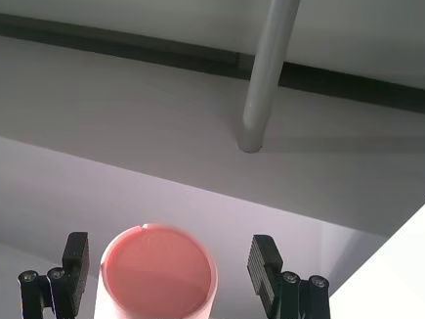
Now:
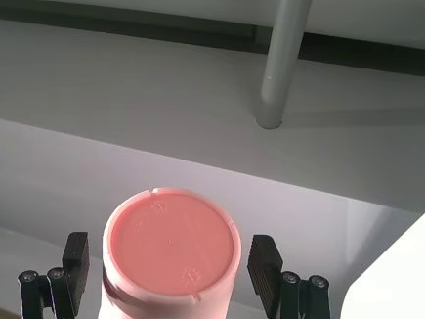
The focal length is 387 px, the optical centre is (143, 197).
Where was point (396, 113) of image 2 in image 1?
[367, 142]
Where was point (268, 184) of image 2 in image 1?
[247, 205]
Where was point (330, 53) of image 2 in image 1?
[308, 81]
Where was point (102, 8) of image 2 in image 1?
[92, 28]
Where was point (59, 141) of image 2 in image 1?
[47, 157]
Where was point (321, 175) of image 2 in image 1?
[298, 199]
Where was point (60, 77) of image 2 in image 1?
[49, 94]
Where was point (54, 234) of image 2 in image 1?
[37, 247]
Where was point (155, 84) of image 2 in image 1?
[142, 105]
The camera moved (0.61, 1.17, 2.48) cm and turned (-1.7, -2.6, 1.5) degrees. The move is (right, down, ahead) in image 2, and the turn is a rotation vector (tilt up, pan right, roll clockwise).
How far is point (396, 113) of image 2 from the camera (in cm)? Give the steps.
Same point in image 1: (367, 142)
Lens distortion: small
Without the rotation = (367, 142) rotated by (1.7, 2.6, -1.5) degrees = (391, 122)
Shift in y = 122 − 113 = 9 px, too small to triangulate
Depth ≈ 72.4 cm
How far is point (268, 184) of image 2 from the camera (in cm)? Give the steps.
Same point in image 1: (247, 205)
Lens distortion: small
Without the rotation = (247, 205) rotated by (1.7, 2.6, -1.5) degrees = (266, 191)
Shift in y = 191 − 184 = 7 px, too small to triangulate
Depth ≈ 65.1 cm
